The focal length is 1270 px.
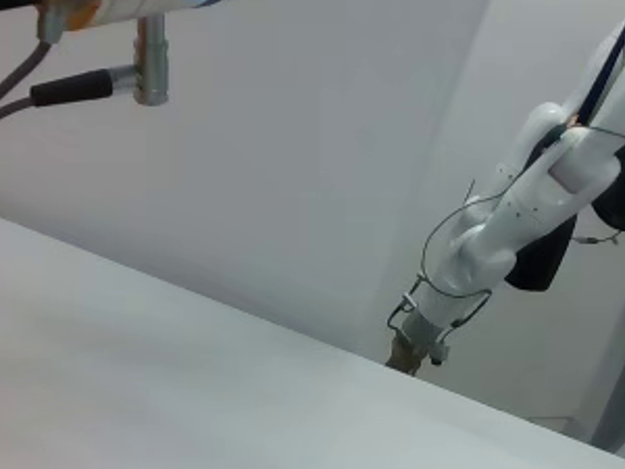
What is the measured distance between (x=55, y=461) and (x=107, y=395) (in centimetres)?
8.3

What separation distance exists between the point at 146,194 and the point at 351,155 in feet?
0.43

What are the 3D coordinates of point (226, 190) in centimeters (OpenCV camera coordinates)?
(-5.5, -2.8, 80.0)

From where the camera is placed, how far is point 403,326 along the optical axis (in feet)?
6.71

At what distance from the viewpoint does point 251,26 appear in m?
0.78

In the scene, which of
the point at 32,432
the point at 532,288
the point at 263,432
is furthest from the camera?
the point at 532,288

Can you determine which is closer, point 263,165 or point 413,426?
point 413,426

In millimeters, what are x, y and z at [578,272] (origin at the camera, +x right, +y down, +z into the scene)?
(568, 81, 2746)

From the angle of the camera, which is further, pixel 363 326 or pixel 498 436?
pixel 363 326

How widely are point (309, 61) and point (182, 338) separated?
200 millimetres

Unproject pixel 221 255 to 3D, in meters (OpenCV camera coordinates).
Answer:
(-0.058, 0.013, 0.809)

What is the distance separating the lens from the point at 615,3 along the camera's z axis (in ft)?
8.92

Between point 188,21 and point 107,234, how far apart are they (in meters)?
0.14

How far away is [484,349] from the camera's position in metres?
2.81

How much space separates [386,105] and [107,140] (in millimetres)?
176

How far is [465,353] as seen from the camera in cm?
281.8

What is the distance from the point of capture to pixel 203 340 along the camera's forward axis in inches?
27.34

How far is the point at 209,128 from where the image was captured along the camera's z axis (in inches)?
31.24

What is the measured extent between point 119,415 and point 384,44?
32.1 centimetres

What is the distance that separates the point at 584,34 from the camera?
273.8 cm

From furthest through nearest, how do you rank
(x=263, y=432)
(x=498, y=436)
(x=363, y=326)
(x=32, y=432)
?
(x=363, y=326), (x=498, y=436), (x=263, y=432), (x=32, y=432)

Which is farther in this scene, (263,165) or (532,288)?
(532,288)

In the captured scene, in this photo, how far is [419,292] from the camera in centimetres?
204.7
